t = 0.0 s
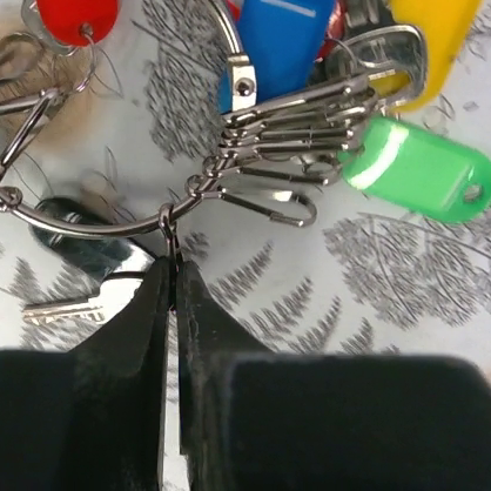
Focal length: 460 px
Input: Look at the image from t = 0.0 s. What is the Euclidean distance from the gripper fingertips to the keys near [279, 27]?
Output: 7.8 cm.
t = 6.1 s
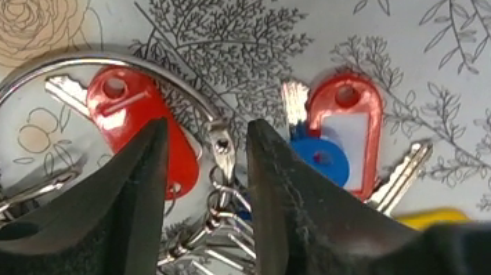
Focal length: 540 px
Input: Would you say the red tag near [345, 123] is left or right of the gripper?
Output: Right.
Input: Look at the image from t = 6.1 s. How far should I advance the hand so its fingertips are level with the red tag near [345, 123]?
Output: 1.1 cm.
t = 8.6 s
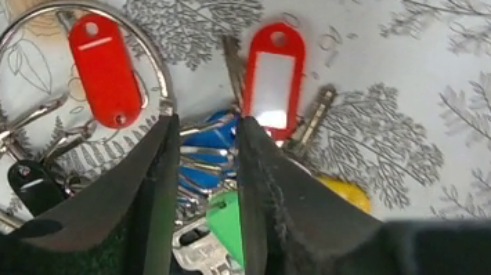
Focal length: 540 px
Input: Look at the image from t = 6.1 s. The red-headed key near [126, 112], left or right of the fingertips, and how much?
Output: 2.5 cm to the left.
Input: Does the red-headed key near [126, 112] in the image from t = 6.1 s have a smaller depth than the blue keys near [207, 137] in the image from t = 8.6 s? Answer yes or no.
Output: Yes.
